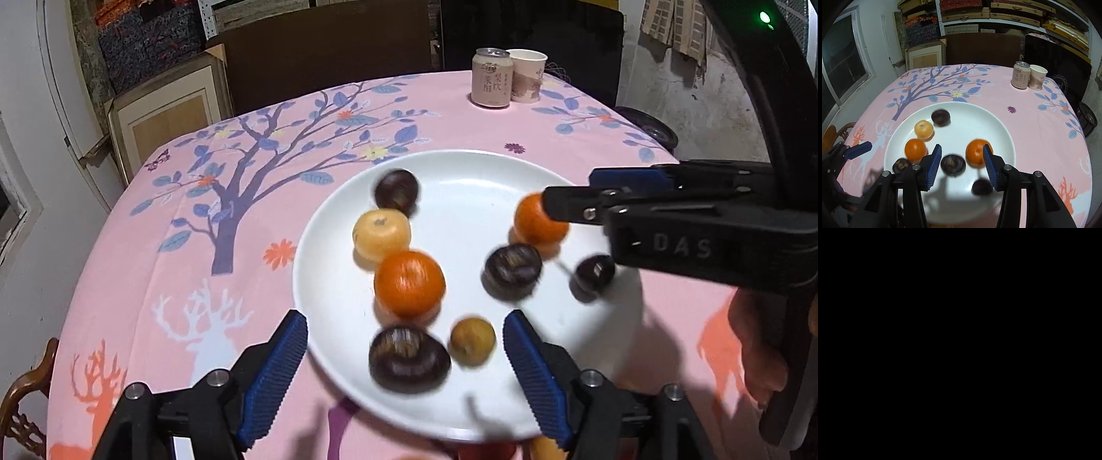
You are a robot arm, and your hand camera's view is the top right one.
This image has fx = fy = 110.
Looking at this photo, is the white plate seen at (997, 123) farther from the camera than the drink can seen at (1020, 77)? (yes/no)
no
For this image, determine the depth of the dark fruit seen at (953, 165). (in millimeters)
About 164mm.
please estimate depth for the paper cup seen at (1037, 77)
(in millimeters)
It's 286mm away.
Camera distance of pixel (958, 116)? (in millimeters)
The camera is 255mm from pixel (958, 116).
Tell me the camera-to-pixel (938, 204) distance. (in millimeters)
The camera is 137mm from pixel (938, 204).
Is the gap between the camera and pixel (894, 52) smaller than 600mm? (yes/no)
no
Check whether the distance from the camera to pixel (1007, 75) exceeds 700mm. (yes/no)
no
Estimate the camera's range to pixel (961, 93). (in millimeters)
341mm.
